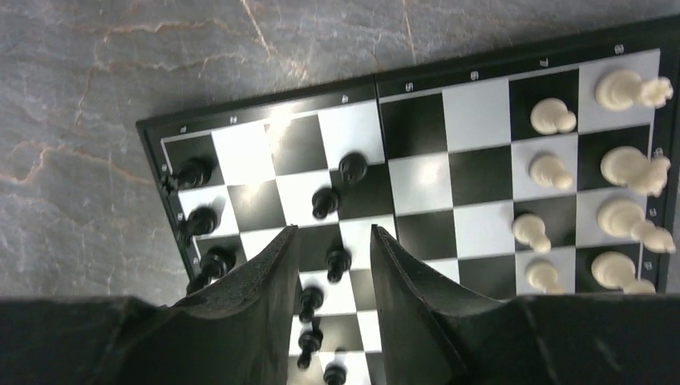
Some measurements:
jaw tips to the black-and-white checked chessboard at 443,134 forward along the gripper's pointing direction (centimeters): 6
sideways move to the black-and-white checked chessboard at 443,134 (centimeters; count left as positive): -6
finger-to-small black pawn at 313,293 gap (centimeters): 8
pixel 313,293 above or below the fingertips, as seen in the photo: below
